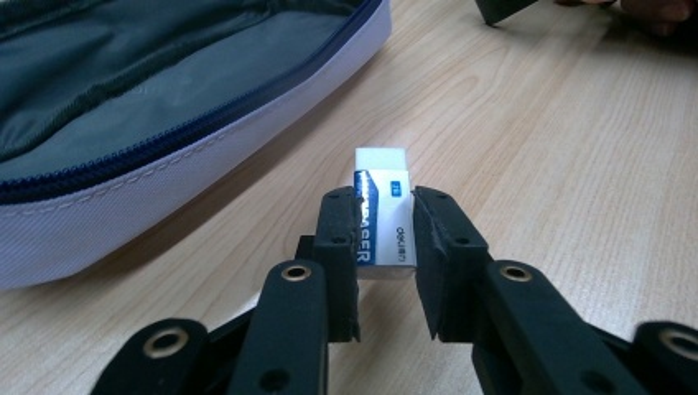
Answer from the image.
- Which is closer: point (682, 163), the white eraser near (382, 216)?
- The white eraser near (382, 216), it seems.
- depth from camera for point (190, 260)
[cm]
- Looks like 12.8 centimetres.
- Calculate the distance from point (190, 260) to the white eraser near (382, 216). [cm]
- 7.3 centimetres or so.
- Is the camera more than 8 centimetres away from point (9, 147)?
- Yes.
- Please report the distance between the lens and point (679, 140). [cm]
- Close to 18.0 centimetres.
